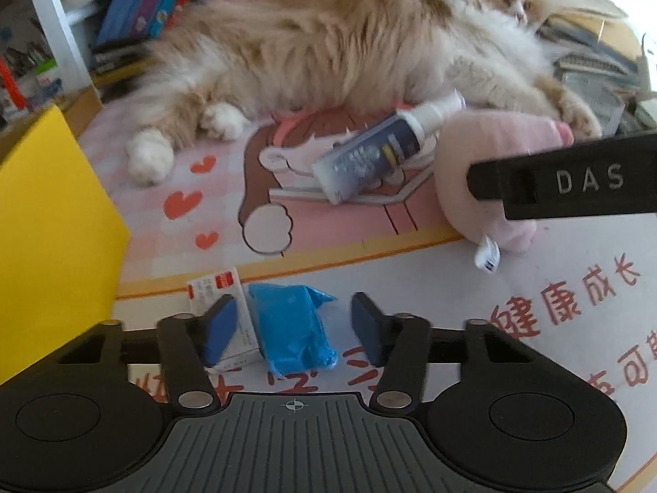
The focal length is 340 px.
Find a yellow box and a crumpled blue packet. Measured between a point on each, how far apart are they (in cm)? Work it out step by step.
Yellow box: pixel (14, 269), depth ≈ 11.2 cm
Crumpled blue packet: pixel (293, 328), depth ≈ 14.4 cm
Offset in the image plane ≈ 12.9 cm
Depth offset = 14.4 − 11.2 = 3.2 cm
Distance = √(offset in the image plane² + depth offset²) = √(12.9² + 3.2²) = 13.3 cm
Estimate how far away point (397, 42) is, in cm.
27.4
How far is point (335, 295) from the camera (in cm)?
18.0
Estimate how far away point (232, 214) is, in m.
0.236
